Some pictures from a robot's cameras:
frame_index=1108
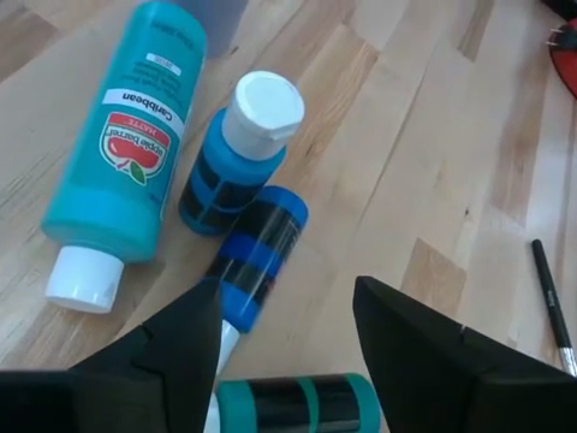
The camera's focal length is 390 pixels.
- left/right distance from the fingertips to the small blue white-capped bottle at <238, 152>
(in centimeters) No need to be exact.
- 2cm left.
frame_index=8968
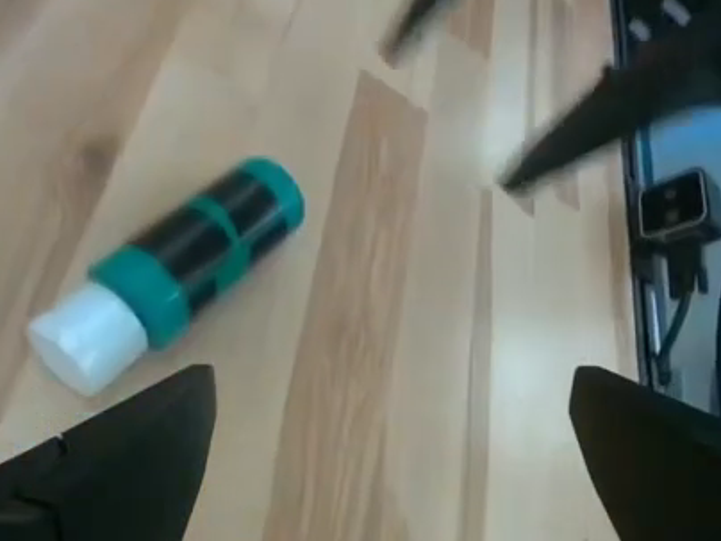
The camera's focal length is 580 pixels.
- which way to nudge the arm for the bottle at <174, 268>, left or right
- Left.
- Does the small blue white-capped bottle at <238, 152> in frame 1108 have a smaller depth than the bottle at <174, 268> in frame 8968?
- Yes.
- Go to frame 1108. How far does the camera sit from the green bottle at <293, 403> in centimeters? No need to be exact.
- Approx. 17cm.
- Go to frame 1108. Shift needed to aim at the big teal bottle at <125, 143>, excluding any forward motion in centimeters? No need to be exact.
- 7cm left; 3cm up.
